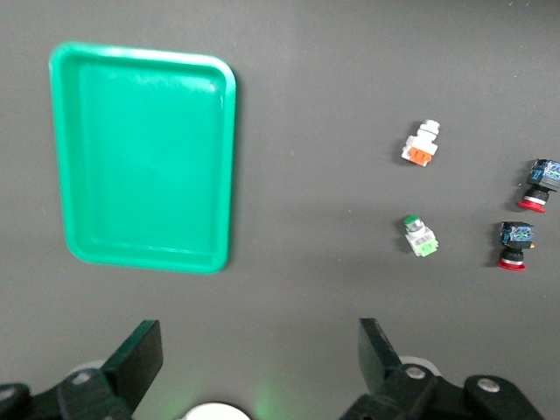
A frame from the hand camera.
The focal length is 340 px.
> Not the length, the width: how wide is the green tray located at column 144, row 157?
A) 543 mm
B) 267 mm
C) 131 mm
B
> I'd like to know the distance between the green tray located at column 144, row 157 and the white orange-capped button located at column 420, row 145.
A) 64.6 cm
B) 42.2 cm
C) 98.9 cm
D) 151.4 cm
B
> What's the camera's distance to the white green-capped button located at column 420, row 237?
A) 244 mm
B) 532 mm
B
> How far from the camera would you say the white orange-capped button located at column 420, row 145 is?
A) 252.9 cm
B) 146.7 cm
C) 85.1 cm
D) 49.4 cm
D
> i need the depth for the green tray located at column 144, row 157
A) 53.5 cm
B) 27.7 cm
A
